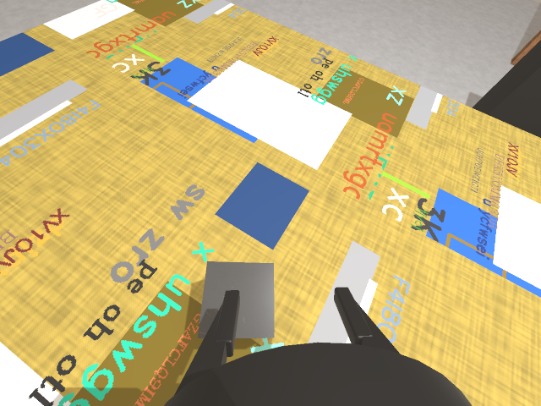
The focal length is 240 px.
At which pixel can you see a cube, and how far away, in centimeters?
(252, 297), 15.7 centimeters

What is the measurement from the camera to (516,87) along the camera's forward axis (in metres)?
1.131

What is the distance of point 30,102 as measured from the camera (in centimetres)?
27.1

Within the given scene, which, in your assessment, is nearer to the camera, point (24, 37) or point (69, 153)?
point (69, 153)

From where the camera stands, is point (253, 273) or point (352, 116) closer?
point (253, 273)

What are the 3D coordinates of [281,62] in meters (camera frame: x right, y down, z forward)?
(0.016, -0.208, 0.360)

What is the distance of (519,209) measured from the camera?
0.276 m

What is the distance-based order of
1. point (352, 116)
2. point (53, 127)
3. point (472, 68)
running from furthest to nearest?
point (472, 68) → point (352, 116) → point (53, 127)

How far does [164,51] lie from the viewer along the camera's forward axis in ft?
1.122

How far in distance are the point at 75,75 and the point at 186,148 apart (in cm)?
18.0

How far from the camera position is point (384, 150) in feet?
0.973

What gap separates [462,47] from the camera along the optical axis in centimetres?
206.3

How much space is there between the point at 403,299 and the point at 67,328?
0.870ft

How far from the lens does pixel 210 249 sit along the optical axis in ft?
0.705

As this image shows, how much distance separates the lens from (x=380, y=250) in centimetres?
23.2

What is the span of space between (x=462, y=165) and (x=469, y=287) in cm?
15.4

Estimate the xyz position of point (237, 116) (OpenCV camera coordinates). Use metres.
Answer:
(-0.041, -0.105, 0.297)
